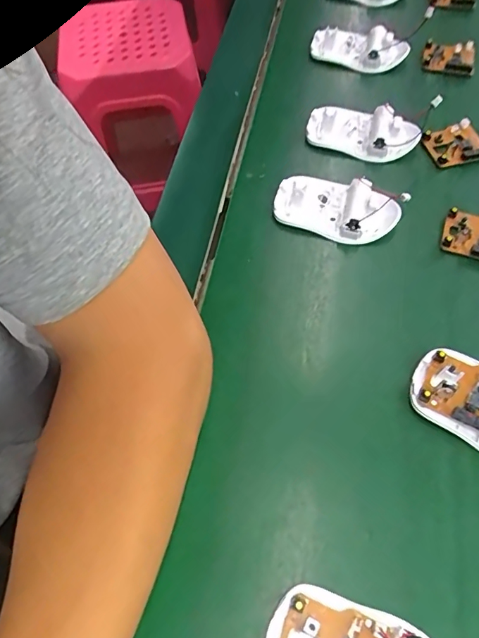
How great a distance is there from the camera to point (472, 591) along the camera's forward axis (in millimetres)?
239

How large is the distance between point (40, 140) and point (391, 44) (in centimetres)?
38.7

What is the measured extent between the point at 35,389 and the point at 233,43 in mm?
382

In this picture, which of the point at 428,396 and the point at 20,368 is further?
the point at 20,368

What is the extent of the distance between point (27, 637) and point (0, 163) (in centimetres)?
19.9

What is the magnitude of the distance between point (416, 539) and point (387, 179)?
0.28m

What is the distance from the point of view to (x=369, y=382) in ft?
1.05

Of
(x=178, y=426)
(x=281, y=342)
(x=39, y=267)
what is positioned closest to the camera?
(x=39, y=267)

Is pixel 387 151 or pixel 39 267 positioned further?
pixel 387 151

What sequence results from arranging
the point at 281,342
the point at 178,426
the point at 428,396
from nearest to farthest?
the point at 178,426 < the point at 428,396 < the point at 281,342

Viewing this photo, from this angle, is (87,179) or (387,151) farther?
(387,151)

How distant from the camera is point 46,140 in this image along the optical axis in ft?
0.67

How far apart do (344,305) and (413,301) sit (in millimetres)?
50

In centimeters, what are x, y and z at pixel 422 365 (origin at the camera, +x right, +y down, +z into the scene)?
(12.1, 3.1, 29.9)

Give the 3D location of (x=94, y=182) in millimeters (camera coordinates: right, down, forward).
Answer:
(-70, -66, 218)

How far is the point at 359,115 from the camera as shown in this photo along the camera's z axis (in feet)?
1.36

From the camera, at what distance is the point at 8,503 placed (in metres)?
0.40

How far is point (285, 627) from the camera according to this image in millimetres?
229

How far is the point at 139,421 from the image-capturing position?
21.8 centimetres

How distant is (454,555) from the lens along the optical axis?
0.25m

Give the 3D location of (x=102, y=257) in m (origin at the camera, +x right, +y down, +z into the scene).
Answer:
(-0.066, -0.030, 0.217)

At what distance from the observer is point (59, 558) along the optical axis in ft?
0.65

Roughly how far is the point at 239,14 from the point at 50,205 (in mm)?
379
